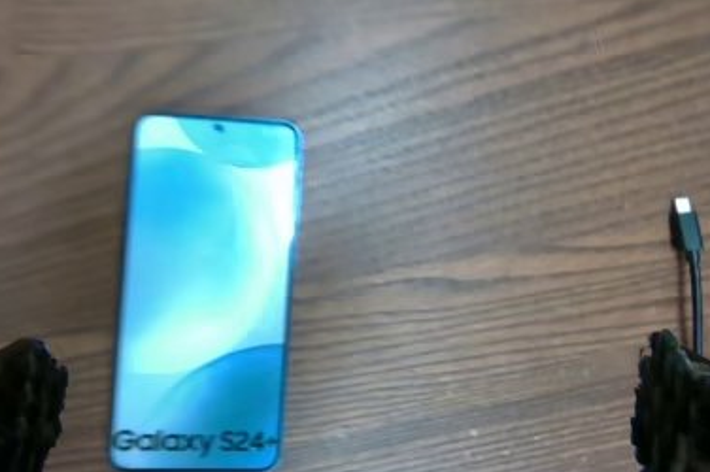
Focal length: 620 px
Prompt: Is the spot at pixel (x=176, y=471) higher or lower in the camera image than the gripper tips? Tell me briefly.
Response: In the camera image, the spot at pixel (x=176, y=471) appears lower than the gripper tips.

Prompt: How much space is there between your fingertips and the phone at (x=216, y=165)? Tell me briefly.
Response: About 0.193 m from the phone.

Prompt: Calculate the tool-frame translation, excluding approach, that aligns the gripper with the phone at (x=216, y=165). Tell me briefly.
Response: Go 0.062 m to the left and 0.054 m down.

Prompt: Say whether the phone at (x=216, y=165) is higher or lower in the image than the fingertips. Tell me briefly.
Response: In the image, the phone at (x=216, y=165) appears higher than the fingertips.

